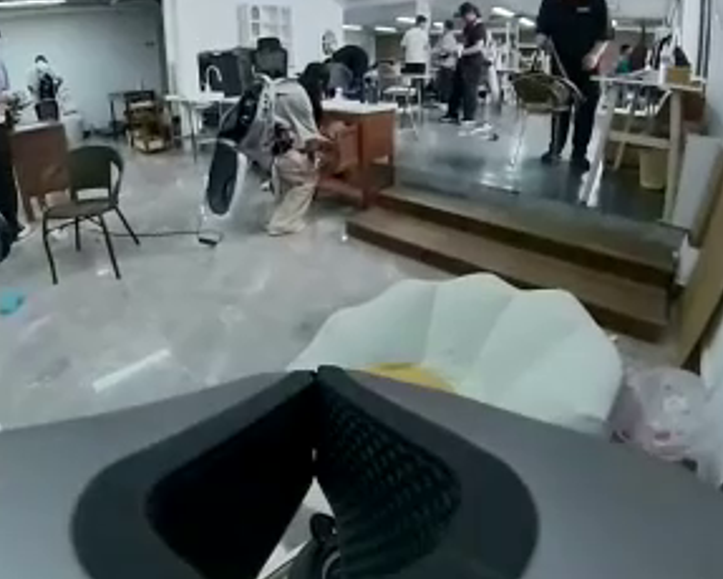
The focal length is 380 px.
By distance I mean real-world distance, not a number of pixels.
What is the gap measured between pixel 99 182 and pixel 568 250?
270.8 centimetres

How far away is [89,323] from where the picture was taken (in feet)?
5.13

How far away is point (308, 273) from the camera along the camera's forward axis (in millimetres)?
2049

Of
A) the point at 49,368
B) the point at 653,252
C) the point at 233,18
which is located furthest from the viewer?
the point at 233,18

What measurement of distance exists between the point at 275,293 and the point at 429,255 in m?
0.85

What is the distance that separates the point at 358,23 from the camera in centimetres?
461.9

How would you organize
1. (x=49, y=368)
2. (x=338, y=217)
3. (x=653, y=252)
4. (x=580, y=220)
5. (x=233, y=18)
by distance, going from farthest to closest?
(x=233, y=18) > (x=338, y=217) > (x=580, y=220) > (x=653, y=252) > (x=49, y=368)

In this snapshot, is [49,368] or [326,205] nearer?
[49,368]

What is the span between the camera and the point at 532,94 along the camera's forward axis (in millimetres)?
2541

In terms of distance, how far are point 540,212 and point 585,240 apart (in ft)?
1.21

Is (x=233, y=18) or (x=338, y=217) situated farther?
(x=233, y=18)

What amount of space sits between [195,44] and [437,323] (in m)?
4.58

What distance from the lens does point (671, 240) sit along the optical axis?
5.906 ft

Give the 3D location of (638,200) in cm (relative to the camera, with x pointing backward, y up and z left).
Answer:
(-215.9, 47.7, -179.2)

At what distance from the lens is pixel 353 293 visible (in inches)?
74.29

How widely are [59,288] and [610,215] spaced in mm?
3108

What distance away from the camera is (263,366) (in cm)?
145.5

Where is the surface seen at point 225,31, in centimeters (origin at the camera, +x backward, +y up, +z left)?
(-387.8, 320.6, 171.3)

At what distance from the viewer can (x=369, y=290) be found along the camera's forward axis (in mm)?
1914

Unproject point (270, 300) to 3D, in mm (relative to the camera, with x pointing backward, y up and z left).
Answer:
(-1814, -62, 429)

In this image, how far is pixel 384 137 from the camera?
2518 millimetres

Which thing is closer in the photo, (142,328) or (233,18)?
(142,328)

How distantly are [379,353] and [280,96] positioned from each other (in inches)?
59.84
